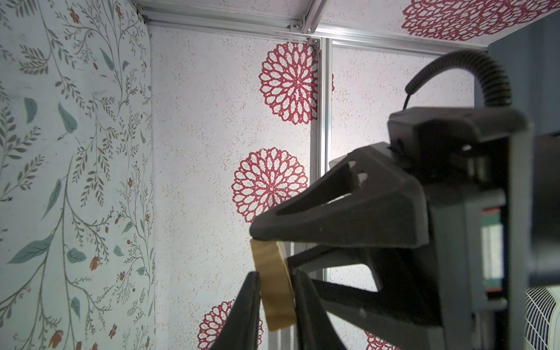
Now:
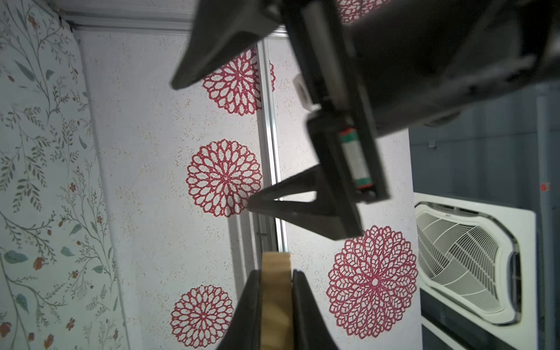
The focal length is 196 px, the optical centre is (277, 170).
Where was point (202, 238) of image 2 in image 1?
[240, 249]
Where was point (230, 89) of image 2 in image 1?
[287, 96]
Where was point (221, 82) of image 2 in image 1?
[279, 87]
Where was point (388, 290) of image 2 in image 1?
hidden
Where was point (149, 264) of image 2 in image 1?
[184, 268]
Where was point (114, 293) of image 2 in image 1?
[150, 297]
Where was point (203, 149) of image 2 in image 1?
[252, 155]
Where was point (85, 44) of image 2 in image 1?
[154, 39]
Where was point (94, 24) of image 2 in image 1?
[164, 20]
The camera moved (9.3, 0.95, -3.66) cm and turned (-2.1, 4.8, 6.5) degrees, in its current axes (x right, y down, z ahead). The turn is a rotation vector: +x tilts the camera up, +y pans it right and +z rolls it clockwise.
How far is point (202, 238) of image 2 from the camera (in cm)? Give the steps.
In image 1: (240, 249)
Lens distortion: small
With the camera's turn undone = (240, 249) rotated by (2.1, -4.8, -6.5) degrees = (232, 247)
Disparity in x = 232 - 202 = 30 px
Pixels from centre = 232 - 277 = -45 px
Depth = (focal length · move right - pixels from centre · move ahead) / disparity = (196 · 9.3 - (-45) · (-3.66)) / 30 = (1822.8 - 164.7) / 30 = 1658.1 / 30 = 55.3 cm
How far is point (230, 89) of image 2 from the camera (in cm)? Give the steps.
In image 1: (287, 96)
Lens distortion: small
With the camera's turn undone = (287, 96) rotated by (2.1, -4.8, -6.5) degrees = (262, 88)
Disparity in x = 262 - 230 = 32 px
Pixels from centre = 262 - 277 = -15 px
Depth = (focal length · move right - pixels from centre · move ahead) / disparity = (196 · 9.3 - (-15) · (-3.66)) / 32 = (1822.8 - 54.9) / 32 = 1767.9 / 32 = 55.2 cm
